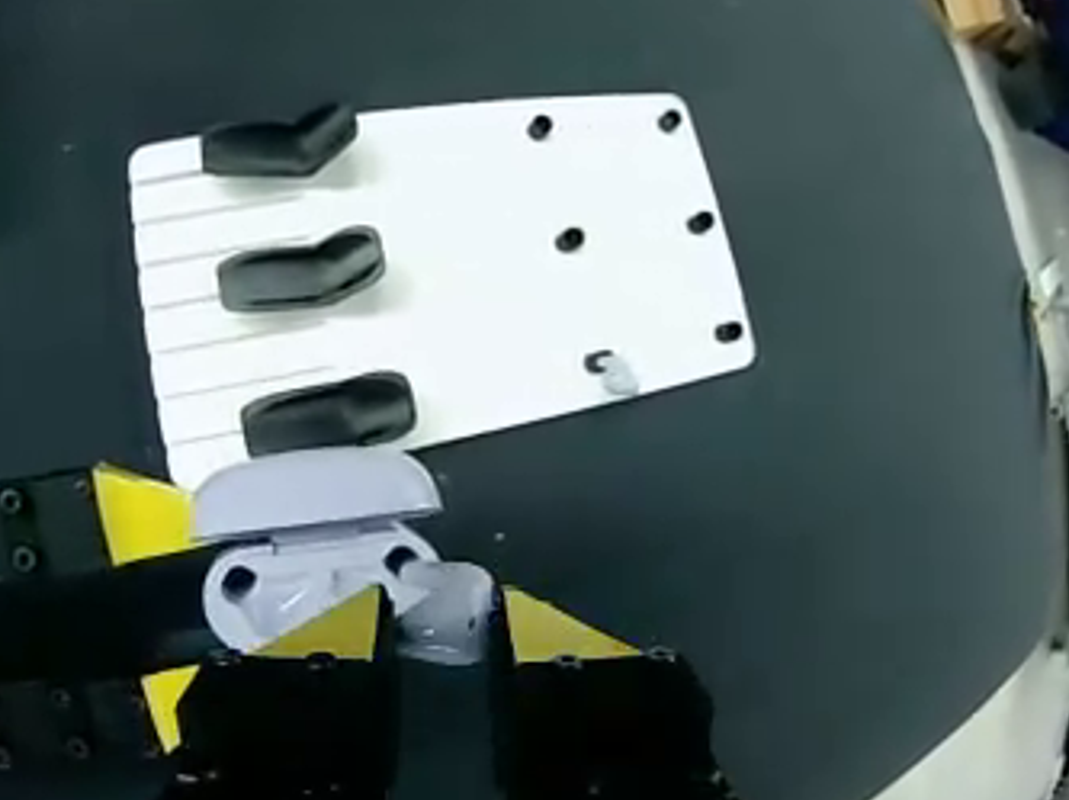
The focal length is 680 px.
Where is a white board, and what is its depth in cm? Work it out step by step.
Location: (486, 310)
Endpoints: (409, 109), (466, 435)
Apparent span = sqrt((466 - 409)**2 + (435 - 109)**2) = 331 px
Actual span ~ 16.0 cm
Distance = focal length * actual span / apparent span = 680 * 16.0 / 331 = 32.9 cm
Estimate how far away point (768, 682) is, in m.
0.330
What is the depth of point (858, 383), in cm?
37.3
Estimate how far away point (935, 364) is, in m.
0.395
